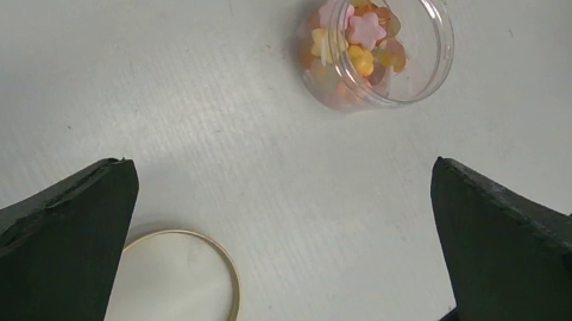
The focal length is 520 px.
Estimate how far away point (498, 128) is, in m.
0.41
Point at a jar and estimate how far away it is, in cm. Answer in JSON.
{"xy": [374, 37], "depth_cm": 32.1}
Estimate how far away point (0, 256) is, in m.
0.08
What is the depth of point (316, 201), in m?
0.34
